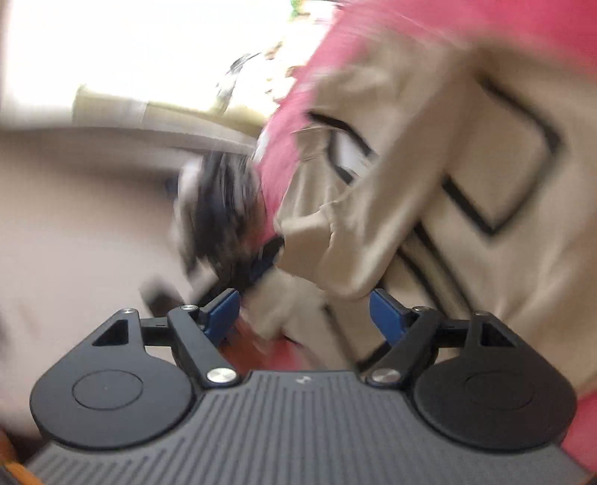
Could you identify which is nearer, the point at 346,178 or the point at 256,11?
the point at 346,178

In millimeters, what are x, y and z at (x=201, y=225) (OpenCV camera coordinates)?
(-238, -21, 621)

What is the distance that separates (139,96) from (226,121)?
0.803 meters

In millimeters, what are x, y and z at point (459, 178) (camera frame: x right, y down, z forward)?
(160, -58, 249)

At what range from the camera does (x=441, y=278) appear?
0.255 metres

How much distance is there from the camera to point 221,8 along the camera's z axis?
2.241 meters

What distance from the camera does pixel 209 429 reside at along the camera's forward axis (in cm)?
4.0

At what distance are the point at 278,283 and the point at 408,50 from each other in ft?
1.566

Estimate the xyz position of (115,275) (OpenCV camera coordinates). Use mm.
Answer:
(-1042, 226, 1275)

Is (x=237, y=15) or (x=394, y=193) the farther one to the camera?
(x=237, y=15)

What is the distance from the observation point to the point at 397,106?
33.7 cm

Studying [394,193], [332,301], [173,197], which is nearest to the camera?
[394,193]

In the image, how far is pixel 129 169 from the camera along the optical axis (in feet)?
5.113

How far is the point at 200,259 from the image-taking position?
660 mm

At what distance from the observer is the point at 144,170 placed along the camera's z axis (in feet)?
5.176

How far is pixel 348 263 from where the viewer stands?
327mm

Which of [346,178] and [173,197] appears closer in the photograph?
[346,178]

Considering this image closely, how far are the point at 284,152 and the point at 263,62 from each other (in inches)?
100.89

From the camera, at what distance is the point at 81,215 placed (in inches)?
51.35

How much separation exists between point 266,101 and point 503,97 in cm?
256.8

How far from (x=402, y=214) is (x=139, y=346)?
28.1 cm

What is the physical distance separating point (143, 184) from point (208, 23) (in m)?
2.173

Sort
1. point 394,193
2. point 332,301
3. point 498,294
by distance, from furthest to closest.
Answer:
point 332,301
point 394,193
point 498,294
